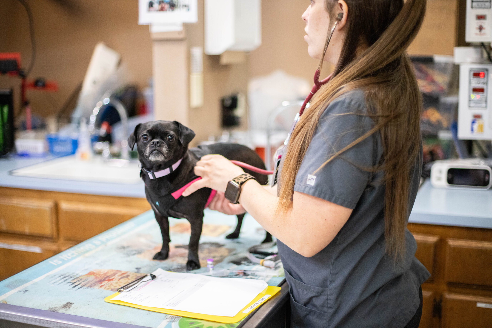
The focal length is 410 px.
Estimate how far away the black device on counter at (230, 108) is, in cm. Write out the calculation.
Opposite edges: (230, 95), (230, 127)
True size ≈ 20.8 cm
Size in the image = 127 − 95 = 32 px
Distance = focal length × true size ÷ size in the image = 410 × 20.8 ÷ 32 = 266.5 cm
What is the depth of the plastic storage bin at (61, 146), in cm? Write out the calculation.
Opposite edges: (46, 139), (77, 142)
True size ≈ 21.9 cm
Size in the image = √((77 − 46)² + (142 − 139)²) = 31 px
Distance = focal length × true size ÷ size in the image = 410 × 21.9 ÷ 31 = 289.6 cm
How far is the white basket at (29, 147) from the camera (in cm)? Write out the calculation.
Opposite edges: (15, 146), (48, 147)
True size ≈ 22.7 cm
Size in the image = √((48 − 15)² + (147 − 146)²) = 33 px
Distance = focal length × true size ÷ size in the image = 410 × 22.7 ÷ 33 = 282.0 cm
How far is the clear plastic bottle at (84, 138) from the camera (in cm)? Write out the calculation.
Opposite edges: (85, 119), (79, 159)
True size ≈ 26.5 cm
Size in the image = √((85 − 79)² + (159 − 119)²) = 40 px
Distance = focal length × true size ÷ size in the image = 410 × 26.5 ÷ 40 = 271.6 cm
